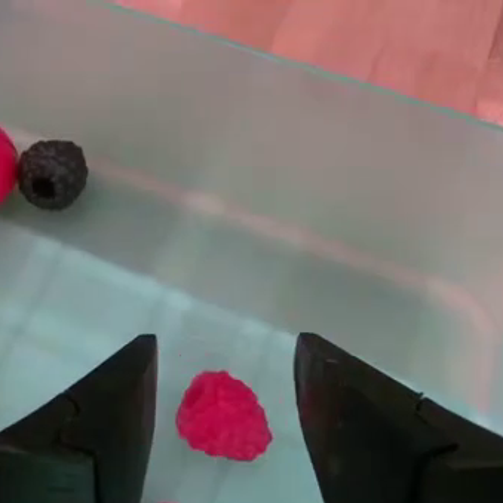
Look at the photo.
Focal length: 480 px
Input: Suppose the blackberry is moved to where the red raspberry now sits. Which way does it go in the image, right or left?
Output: Right.
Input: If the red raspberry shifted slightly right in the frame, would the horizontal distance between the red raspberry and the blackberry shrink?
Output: No.
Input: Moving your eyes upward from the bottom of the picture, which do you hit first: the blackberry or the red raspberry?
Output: The red raspberry.
